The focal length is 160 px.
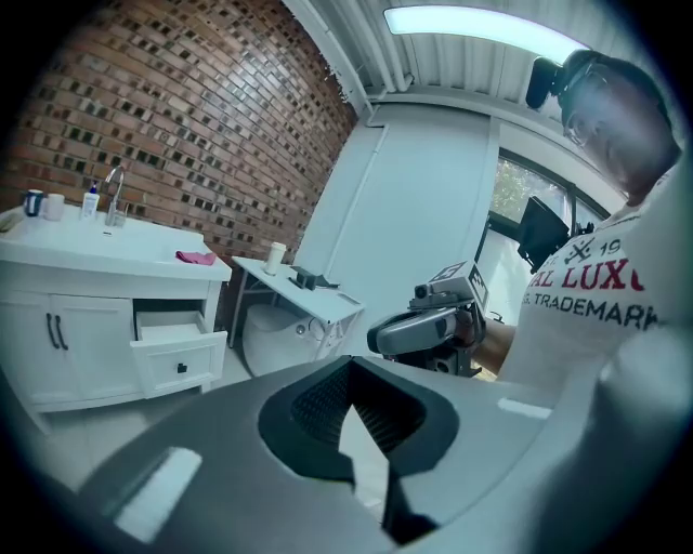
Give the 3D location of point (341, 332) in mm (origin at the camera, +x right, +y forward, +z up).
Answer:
(-46, 1156, -449)

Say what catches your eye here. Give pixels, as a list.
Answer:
- open drawer (179, 352)

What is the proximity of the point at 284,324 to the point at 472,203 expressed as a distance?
1.906 meters

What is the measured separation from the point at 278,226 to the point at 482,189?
2060 mm

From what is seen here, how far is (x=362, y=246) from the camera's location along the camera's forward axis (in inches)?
63.10

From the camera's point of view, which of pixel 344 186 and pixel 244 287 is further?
pixel 344 186

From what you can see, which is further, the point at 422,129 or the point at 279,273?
the point at 422,129

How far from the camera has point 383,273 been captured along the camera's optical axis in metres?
1.483

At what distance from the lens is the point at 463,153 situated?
51.01 inches

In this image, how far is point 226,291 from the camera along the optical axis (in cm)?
122.9

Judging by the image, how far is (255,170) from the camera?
43.59 inches

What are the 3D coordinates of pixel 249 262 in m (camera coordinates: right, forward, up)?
(-0.749, 1.132, 0.073)

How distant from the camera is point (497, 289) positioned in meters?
1.232

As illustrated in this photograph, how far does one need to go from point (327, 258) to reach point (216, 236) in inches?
41.82

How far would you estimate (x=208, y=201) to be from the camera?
90.3cm

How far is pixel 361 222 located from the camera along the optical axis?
5.396 feet

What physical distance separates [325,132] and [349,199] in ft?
2.877

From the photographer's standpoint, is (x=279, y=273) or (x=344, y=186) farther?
(x=344, y=186)
